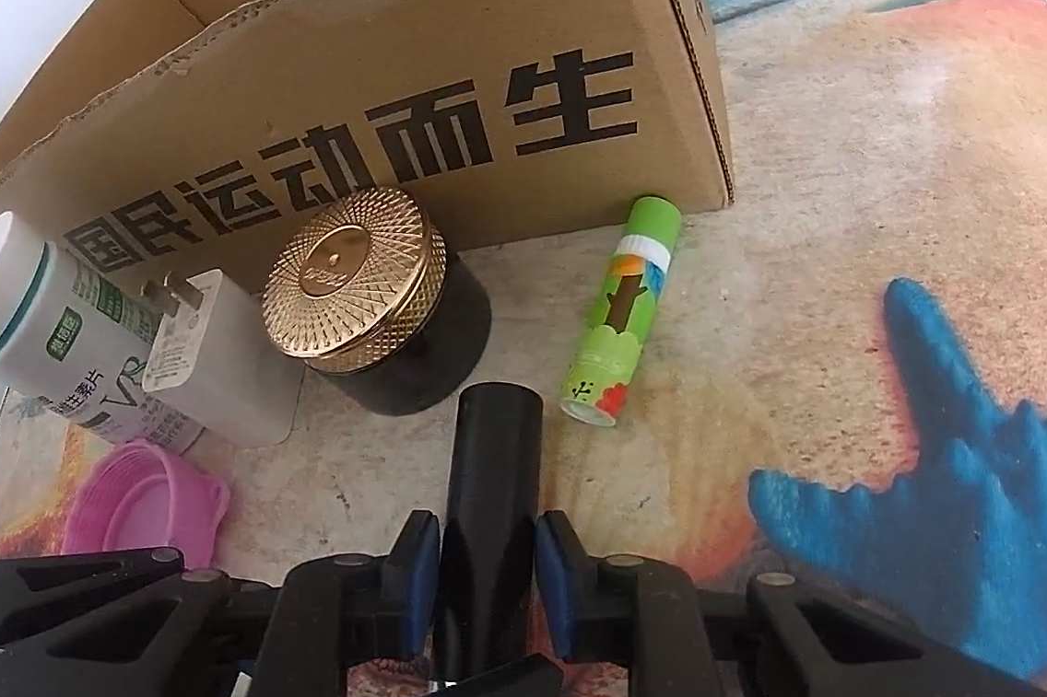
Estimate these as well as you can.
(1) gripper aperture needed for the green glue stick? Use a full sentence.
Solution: The estimated width of the green glue stick is 16 mm.
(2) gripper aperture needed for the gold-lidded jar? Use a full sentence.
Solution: Width-wise, the gold-lidded jar comes in at 50 mm.
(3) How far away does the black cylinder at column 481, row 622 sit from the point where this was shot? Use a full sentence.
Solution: The depth of the black cylinder at column 481, row 622 is 131 mm.
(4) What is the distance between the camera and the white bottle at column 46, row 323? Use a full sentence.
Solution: The distance from the camera to the white bottle at column 46, row 323 is 192 mm.
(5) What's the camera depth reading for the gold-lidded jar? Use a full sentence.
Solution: The gold-lidded jar appears at a camera distance of 177 mm.
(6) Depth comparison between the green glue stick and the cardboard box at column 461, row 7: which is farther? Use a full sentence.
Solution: From the camera's viewpoint, the farther of the green glue stick and the cardboard box at column 461, row 7 is the green glue stick.
